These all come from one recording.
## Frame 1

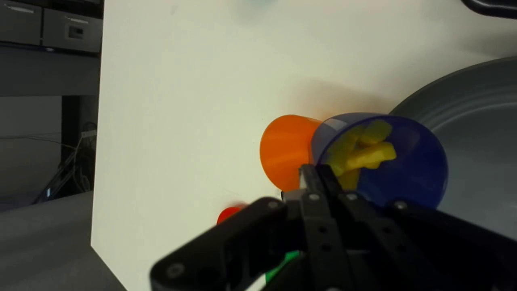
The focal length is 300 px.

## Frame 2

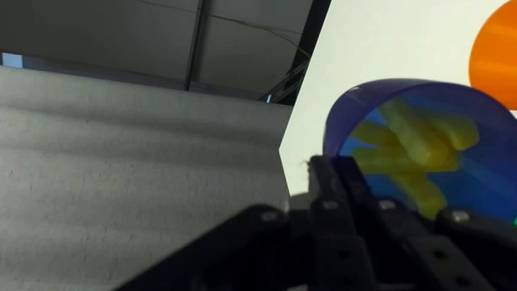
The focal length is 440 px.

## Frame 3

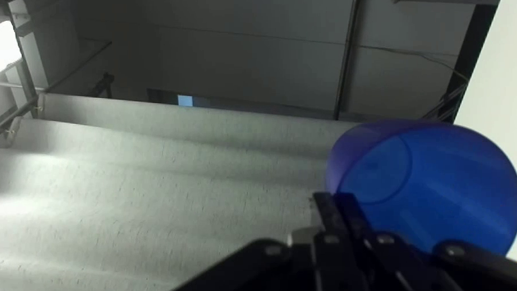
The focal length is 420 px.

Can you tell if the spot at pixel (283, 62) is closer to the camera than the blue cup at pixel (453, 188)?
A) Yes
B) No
B

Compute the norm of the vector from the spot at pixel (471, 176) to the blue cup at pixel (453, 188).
0.9 cm

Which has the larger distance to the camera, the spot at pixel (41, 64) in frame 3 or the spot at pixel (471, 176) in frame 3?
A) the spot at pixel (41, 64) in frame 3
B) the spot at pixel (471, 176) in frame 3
A

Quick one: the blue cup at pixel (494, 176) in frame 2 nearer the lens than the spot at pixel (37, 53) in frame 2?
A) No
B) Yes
B

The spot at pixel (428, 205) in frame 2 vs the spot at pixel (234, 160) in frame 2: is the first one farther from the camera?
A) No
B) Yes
A

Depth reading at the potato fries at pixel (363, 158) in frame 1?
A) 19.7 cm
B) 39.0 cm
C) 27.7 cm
A

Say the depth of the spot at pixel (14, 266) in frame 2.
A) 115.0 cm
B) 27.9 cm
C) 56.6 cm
A

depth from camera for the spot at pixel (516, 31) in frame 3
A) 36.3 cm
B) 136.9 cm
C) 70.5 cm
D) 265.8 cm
C

